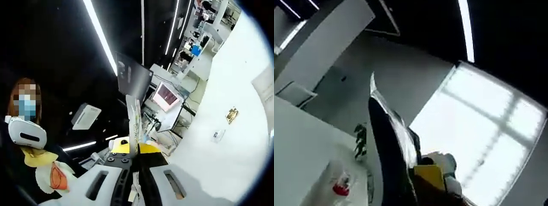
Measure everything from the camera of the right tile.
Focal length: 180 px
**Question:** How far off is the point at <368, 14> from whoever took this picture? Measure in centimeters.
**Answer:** 306.5 centimeters

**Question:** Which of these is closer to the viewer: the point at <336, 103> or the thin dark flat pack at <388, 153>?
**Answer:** the thin dark flat pack at <388, 153>

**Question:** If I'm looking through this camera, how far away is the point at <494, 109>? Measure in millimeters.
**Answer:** 2549 millimeters

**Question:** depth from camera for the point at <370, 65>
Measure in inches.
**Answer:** 139.1 inches

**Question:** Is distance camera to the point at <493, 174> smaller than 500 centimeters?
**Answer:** yes

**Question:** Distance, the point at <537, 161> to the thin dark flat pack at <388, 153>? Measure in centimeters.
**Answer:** 273.5 centimeters

